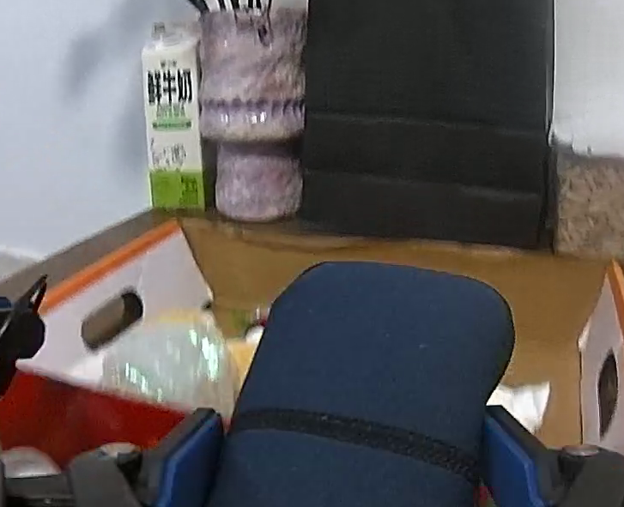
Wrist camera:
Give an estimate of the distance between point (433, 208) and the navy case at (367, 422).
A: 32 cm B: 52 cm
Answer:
B: 52 cm
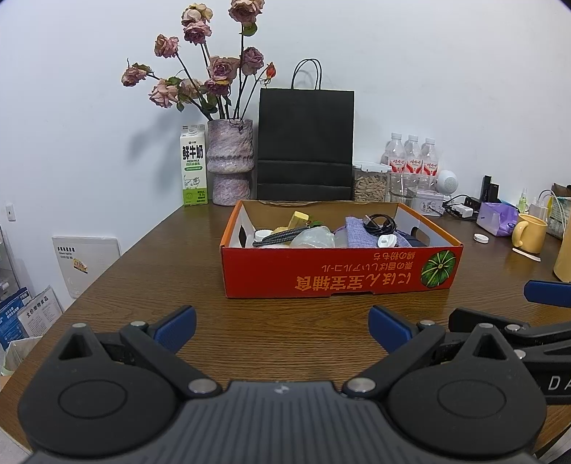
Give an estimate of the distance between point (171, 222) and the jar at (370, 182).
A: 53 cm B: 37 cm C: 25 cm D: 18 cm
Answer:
A: 53 cm
